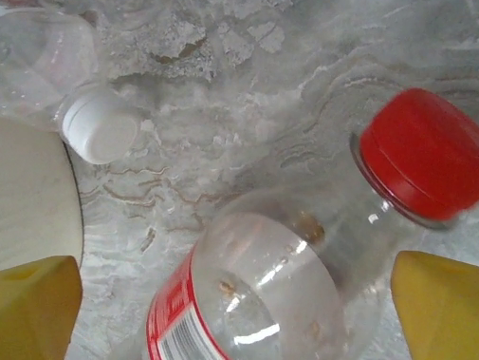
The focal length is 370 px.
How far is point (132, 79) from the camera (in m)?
0.20
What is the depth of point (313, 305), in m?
0.12
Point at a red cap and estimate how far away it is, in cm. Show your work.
Position in the image: (434, 160)
Edges: (383, 108), (477, 202)
Size in pixels = √((477 − 383)² + (202 − 108)²) = 133 px
Actual size ≈ 3.2 cm
Depth = focal length × actual size / size in pixels = 370 × 3.2 / 133 = 8.9 cm
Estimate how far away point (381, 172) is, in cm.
9.5
